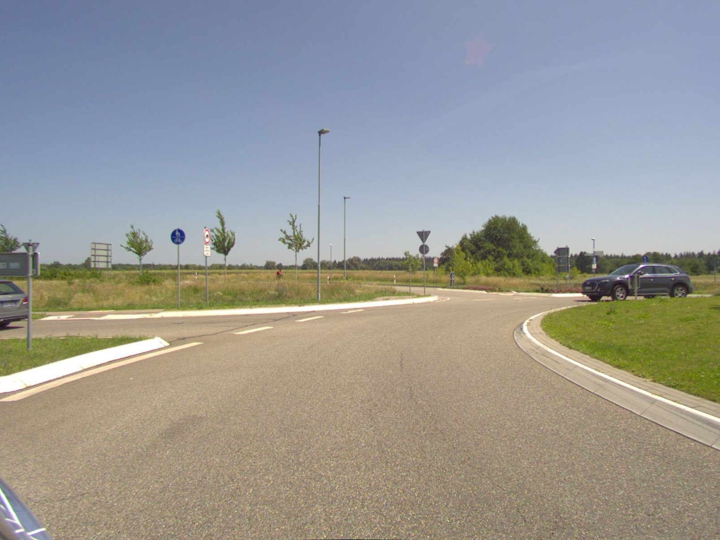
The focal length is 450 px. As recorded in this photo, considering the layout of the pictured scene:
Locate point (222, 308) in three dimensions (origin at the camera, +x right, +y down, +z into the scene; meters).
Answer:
(-5.15, 1.42, 16.83)

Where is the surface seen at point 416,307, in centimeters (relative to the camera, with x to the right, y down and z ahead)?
(229, 148, 1840)

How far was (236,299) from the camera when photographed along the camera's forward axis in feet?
70.3

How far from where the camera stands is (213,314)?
53.2 feet

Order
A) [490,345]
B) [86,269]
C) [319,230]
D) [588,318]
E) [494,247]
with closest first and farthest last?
1. [490,345]
2. [588,318]
3. [319,230]
4. [86,269]
5. [494,247]

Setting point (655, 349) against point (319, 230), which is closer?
point (655, 349)

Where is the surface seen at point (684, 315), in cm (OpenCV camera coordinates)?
(678, 92, 944)

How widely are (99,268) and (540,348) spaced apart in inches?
2393

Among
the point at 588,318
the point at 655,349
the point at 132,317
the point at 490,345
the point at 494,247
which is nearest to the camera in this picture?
the point at 655,349

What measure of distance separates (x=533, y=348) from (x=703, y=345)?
236 centimetres

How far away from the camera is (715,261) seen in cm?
3315

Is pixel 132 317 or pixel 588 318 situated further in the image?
pixel 132 317

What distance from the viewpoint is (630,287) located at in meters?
19.6

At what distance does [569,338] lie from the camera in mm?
7890

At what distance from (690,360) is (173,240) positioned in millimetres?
16049

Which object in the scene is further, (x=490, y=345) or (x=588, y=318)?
(x=588, y=318)

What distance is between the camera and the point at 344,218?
40454 mm

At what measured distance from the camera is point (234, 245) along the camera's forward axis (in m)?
45.5

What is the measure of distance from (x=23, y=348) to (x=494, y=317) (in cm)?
1180

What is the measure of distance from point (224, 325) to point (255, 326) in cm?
114

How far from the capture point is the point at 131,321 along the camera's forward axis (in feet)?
48.9

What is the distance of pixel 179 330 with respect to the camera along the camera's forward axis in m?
11.7

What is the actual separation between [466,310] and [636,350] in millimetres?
10038
